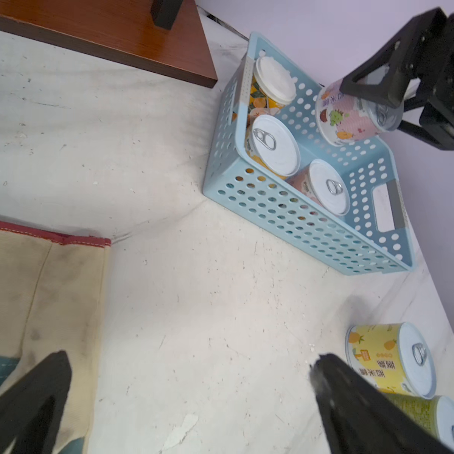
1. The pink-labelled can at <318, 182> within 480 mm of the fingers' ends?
Yes
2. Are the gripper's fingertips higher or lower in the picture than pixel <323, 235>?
Lower
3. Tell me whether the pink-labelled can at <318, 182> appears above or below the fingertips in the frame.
Above
